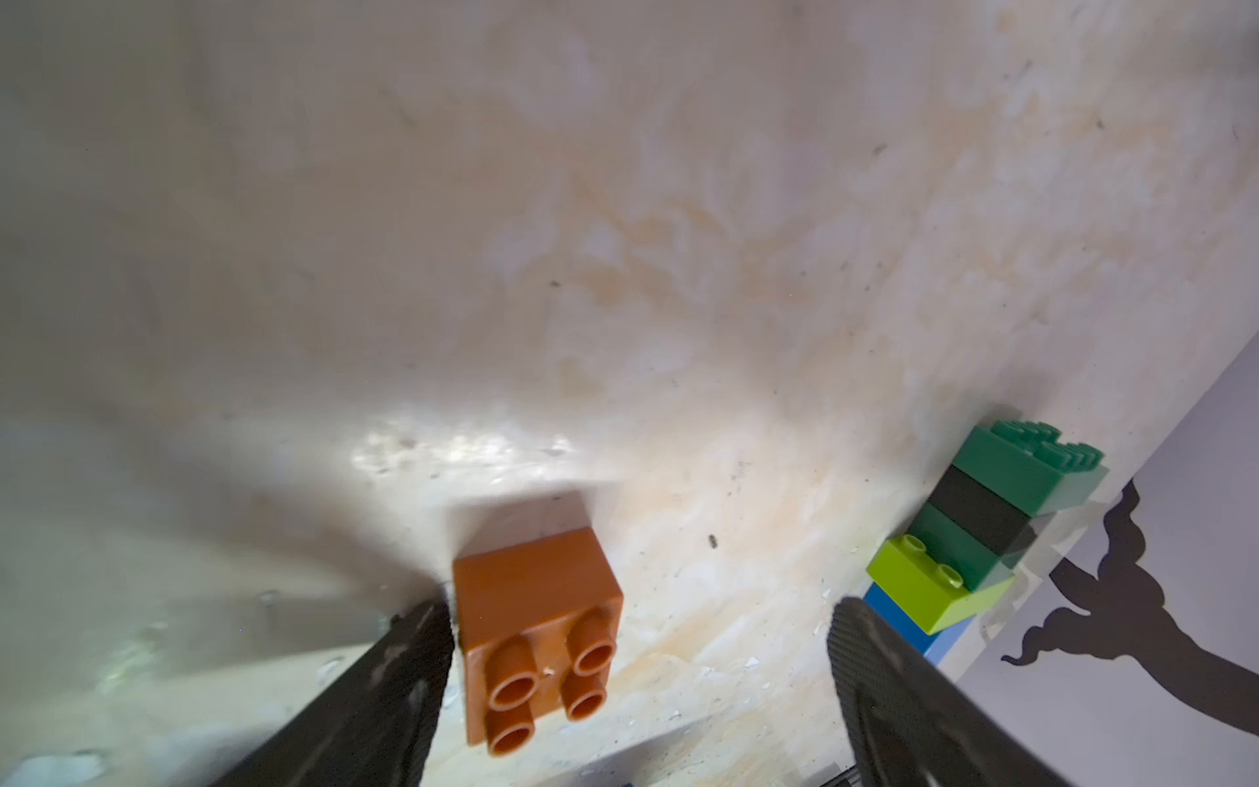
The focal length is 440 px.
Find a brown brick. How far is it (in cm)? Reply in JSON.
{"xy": [539, 614], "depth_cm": 8.6}
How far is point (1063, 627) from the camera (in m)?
0.494
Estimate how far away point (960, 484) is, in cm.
18.9
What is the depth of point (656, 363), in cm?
9.2
